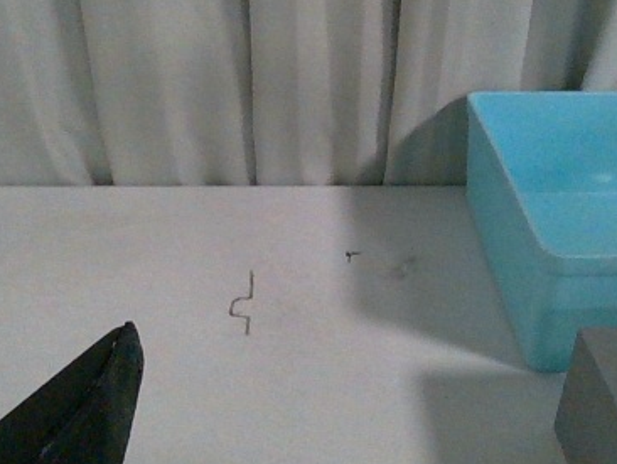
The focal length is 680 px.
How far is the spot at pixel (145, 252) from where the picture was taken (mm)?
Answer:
556
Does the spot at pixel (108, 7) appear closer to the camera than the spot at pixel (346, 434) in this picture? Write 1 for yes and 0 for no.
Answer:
0
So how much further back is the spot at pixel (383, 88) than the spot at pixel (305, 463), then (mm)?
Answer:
179
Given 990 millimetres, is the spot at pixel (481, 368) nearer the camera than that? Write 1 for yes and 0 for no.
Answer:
1
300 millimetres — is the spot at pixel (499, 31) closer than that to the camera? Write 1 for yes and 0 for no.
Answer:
0
